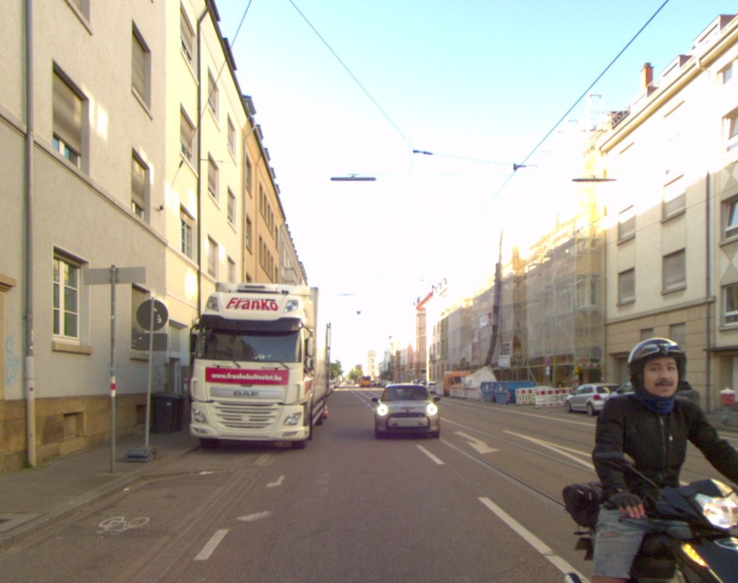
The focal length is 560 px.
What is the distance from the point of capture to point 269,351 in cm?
1147

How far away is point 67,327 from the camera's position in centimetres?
1134

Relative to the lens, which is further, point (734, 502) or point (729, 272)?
point (729, 272)

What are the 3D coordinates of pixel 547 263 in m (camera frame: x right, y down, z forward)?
(11.32, -1.53, 36.03)

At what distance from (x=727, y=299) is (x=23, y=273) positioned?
922 inches

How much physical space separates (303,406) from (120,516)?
5.36 meters

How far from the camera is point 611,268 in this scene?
31.3m

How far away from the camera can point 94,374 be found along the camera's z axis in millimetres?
11600

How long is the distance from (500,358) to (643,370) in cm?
1789

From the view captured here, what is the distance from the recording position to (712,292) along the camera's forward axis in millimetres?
22596

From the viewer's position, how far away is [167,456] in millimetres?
11015

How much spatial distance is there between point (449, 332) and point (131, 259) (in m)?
56.1

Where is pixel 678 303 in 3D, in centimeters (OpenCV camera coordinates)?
(1365, 67, 2476)

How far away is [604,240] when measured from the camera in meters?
31.9

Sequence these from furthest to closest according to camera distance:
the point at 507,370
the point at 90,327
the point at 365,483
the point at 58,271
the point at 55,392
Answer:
1. the point at 507,370
2. the point at 90,327
3. the point at 58,271
4. the point at 55,392
5. the point at 365,483

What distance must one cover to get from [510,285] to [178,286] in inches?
1212

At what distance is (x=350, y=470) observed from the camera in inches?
387

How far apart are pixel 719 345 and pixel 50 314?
2292cm

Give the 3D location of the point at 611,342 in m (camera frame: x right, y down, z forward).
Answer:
(13.41, 2.97, 30.61)

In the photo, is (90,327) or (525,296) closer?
(90,327)

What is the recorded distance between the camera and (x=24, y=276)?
913 cm

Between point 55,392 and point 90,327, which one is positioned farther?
point 90,327

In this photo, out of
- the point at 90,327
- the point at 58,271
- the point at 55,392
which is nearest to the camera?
the point at 55,392
